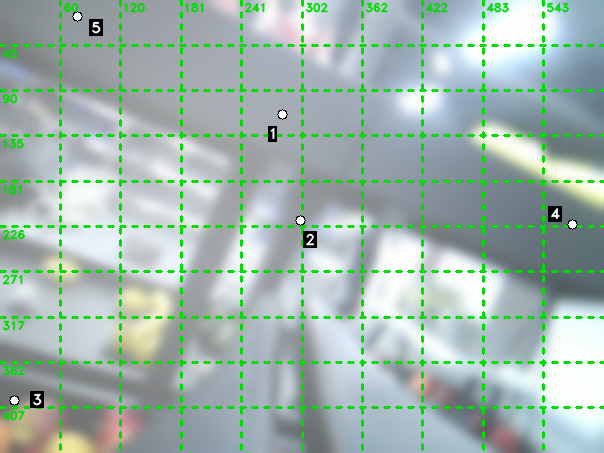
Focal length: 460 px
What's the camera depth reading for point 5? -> Around 41.9 cm
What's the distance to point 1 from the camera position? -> Around 49.1 cm
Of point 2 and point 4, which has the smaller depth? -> Point 4
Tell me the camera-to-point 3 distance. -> Around 79.1 cm
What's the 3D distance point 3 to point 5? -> Around 67.7 cm
